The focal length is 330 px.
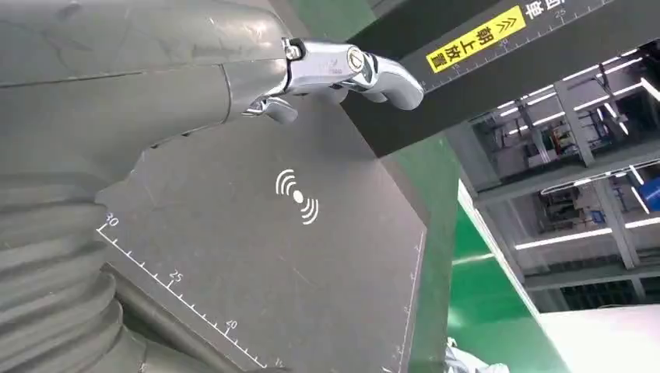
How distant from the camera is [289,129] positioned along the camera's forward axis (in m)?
0.322

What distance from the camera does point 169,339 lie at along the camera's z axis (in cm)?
18.6

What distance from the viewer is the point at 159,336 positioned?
0.184 metres

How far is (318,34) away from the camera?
1.455 feet
